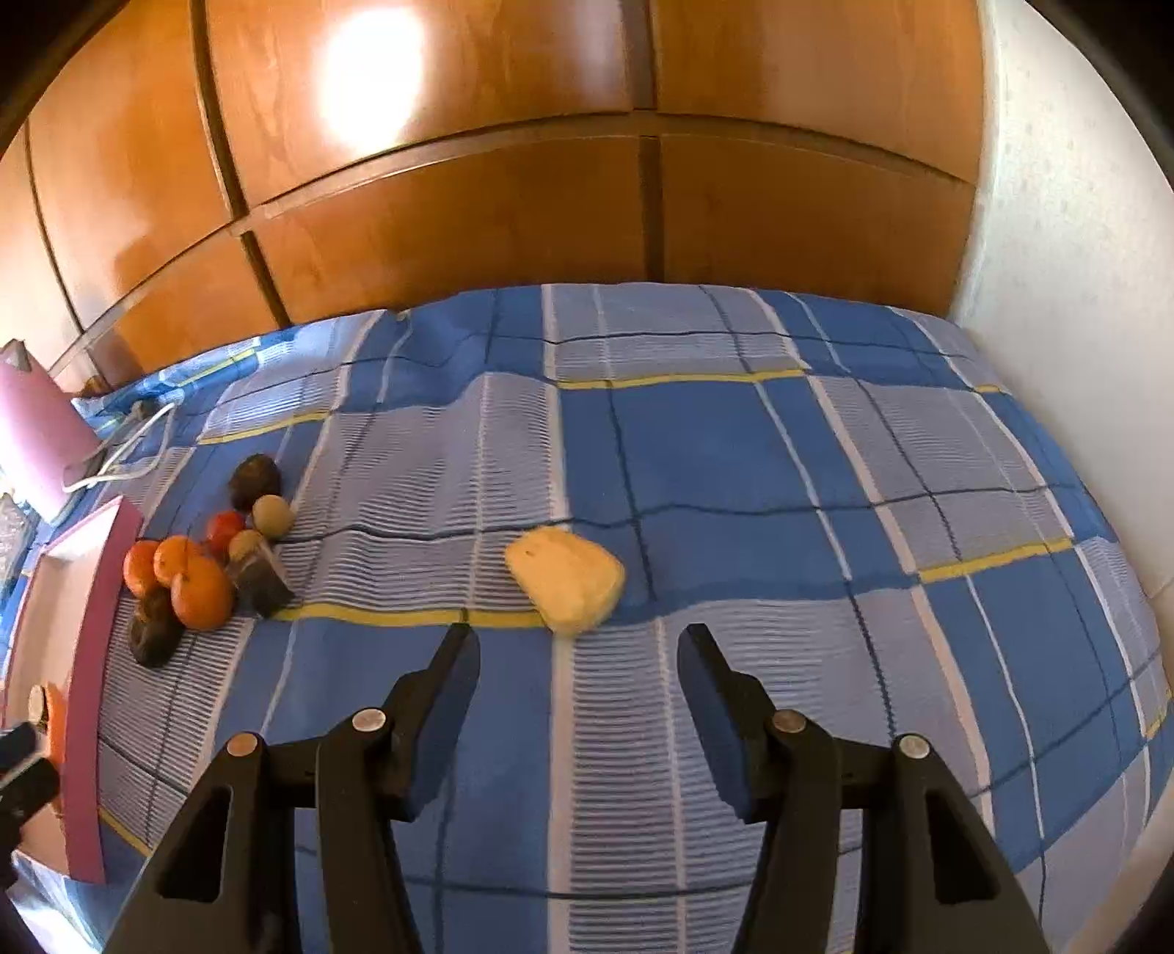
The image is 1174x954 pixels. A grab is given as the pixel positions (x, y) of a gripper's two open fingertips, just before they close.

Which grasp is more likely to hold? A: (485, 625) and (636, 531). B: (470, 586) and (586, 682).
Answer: A

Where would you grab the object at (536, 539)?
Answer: [[508, 619], [624, 547]]

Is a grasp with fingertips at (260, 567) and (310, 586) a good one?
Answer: No

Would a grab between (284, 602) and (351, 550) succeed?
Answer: No

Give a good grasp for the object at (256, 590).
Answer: [[236, 612], [301, 561]]

